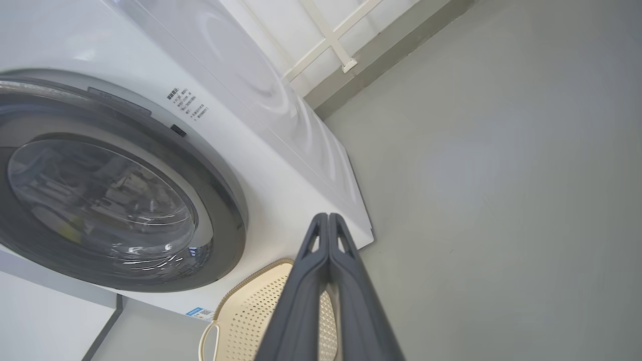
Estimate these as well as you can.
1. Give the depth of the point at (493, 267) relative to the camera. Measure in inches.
About 14.5 inches.
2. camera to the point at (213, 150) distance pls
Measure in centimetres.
Roughly 35.6 centimetres from the viewpoint.
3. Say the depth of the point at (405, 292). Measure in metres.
Approximately 0.436 metres.
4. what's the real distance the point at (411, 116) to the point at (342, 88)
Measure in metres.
I get 0.348 metres.
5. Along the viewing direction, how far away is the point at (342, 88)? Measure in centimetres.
The camera is 95.8 centimetres from the point at (342, 88).
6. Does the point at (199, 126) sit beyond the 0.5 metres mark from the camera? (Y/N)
N
